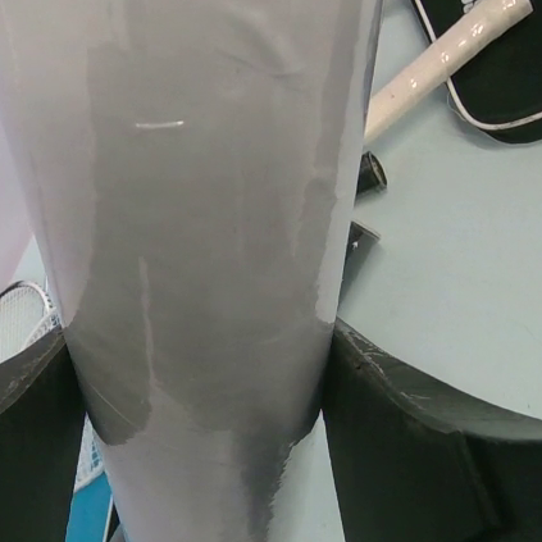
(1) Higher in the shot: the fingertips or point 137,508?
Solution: the fingertips
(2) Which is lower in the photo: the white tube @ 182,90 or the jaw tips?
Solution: the jaw tips
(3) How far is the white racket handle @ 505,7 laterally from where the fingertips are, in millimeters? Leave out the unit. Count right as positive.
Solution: 194
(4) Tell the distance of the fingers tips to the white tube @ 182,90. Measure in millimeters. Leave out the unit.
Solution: 91
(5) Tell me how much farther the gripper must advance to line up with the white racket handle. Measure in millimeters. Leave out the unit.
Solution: 254
